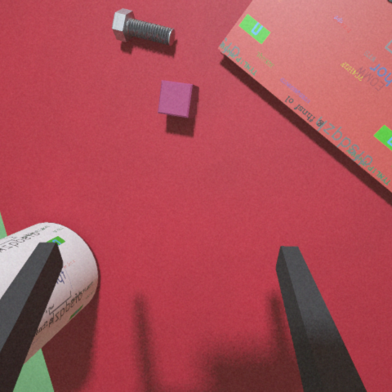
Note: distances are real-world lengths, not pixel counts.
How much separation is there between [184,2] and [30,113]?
13.2 centimetres

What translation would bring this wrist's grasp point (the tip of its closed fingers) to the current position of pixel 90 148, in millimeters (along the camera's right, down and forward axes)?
(-63, -56, 102)

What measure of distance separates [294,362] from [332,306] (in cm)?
5.0

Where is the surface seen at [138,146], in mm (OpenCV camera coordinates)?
(-39, -33, 227)

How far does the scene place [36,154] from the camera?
0.25m

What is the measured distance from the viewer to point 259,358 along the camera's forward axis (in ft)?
0.78

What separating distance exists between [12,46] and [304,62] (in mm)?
196

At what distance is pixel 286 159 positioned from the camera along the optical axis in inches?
8.16

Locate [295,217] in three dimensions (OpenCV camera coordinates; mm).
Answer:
(62, 13, 213)

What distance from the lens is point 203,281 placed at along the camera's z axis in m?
0.24

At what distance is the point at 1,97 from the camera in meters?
0.24

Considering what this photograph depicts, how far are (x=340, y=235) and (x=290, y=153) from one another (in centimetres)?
5.8

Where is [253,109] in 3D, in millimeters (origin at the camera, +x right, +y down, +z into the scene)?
(35, -52, 206)

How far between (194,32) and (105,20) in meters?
0.06

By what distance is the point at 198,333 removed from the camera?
246mm

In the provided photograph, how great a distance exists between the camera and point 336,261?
213mm

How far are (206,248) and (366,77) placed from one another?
13.7 cm

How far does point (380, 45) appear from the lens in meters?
0.17

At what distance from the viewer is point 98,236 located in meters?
0.25
